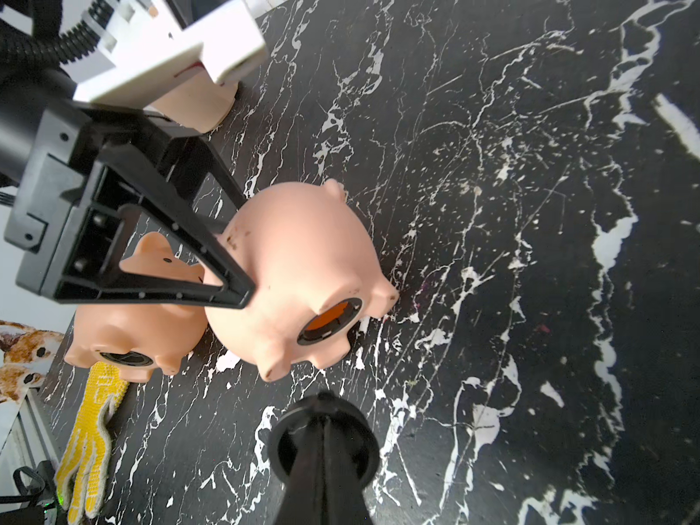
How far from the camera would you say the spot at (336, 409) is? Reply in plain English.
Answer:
Depth: 8 cm.
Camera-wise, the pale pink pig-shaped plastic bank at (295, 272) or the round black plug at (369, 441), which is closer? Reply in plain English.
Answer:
The round black plug.
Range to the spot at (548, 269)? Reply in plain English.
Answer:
Maybe 17 cm.
